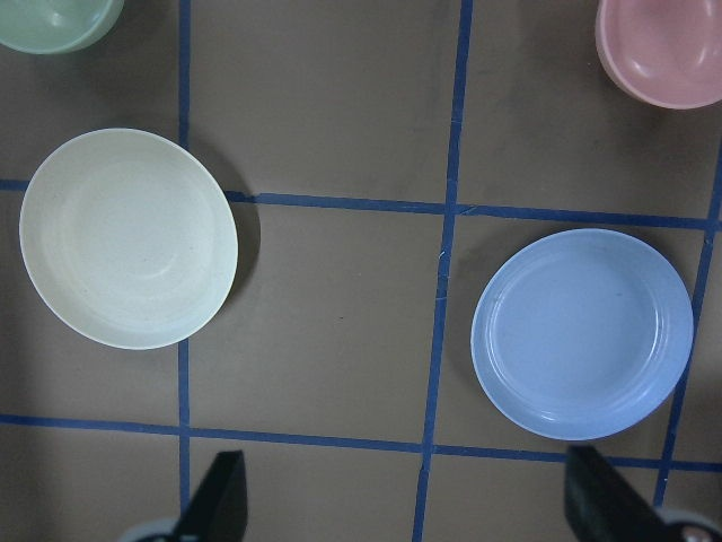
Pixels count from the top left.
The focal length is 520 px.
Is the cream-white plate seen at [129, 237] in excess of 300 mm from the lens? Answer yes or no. Yes.
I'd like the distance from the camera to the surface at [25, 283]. Looks like 512 mm.
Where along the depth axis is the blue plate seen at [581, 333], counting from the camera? Approximately 500 mm.
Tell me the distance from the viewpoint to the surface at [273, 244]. Estimated at 494 mm.
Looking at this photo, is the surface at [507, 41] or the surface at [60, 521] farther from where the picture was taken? Probably the surface at [60, 521].
